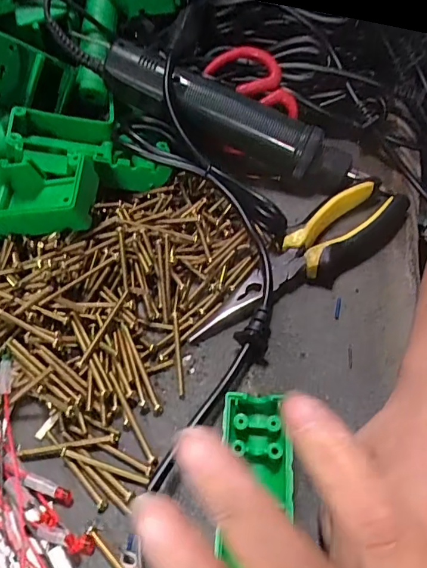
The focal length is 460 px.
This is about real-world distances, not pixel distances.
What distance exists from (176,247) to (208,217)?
0.124 ft

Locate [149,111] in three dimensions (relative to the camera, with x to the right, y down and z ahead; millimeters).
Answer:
(-51, -138, 364)

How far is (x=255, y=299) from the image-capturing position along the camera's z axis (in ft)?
0.980

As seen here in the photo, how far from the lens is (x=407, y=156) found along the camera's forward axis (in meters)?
0.426

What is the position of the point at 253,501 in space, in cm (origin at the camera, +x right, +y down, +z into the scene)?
(1.1, 6.1, 12.8)

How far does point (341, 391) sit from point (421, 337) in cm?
5.6

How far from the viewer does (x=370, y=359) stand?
281 millimetres

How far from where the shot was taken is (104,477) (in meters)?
0.245

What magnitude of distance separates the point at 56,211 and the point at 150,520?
20.5 centimetres

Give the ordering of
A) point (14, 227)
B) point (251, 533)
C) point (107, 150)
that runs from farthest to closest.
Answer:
1. point (107, 150)
2. point (14, 227)
3. point (251, 533)

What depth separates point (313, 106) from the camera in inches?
16.54

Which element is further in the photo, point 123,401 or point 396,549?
point 123,401

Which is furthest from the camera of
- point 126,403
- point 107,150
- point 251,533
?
point 107,150

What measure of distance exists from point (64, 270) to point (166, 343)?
0.257ft

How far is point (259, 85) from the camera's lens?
0.427 m

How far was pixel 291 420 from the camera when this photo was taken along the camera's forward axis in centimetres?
14.9

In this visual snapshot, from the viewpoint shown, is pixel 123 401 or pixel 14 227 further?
pixel 14 227

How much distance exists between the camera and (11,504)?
238 mm

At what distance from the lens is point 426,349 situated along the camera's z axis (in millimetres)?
234

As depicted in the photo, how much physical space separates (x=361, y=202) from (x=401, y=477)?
0.235 meters

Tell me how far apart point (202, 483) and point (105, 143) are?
30.2 centimetres

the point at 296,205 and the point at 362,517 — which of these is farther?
the point at 296,205

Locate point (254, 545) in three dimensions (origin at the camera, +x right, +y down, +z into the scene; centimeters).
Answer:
(1.1, 7.0, 12.3)
